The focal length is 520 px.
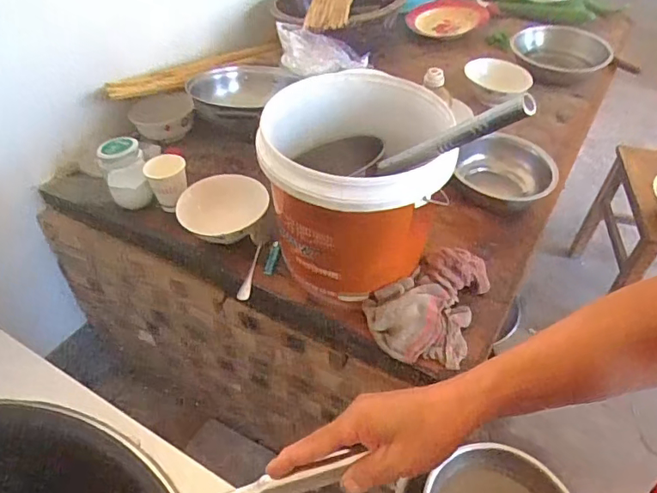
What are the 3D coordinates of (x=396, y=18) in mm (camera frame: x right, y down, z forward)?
(171, -575, 1325)

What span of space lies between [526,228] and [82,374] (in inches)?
46.00

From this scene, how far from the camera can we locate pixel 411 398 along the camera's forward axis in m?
0.37

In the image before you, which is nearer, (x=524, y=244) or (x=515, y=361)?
(x=515, y=361)

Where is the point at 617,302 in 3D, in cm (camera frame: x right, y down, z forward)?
(21.9, 4.3, 39.9)

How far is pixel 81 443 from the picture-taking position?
1.940 ft

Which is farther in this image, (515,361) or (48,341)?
(48,341)

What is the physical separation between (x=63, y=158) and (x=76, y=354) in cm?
55.4

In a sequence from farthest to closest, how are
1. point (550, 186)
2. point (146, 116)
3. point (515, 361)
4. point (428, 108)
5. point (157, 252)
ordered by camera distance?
point (146, 116) → point (157, 252) → point (550, 186) → point (428, 108) → point (515, 361)

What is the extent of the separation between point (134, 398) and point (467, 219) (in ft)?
3.42

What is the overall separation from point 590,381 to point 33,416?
0.58 m

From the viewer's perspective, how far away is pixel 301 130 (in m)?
0.79

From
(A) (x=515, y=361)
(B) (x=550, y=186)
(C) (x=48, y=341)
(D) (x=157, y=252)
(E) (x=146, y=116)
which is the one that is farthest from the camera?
(C) (x=48, y=341)

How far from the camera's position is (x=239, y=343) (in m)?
1.01

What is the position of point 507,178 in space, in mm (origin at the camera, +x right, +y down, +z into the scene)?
(346, -132, 1016)

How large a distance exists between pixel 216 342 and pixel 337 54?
0.72 meters

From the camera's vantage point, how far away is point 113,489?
57.4cm

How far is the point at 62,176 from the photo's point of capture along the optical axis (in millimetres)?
1094

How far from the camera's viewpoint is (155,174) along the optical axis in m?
0.95

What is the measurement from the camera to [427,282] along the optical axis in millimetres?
794

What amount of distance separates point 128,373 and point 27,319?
27.8 centimetres

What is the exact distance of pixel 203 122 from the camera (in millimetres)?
1096

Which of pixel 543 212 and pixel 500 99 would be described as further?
pixel 500 99
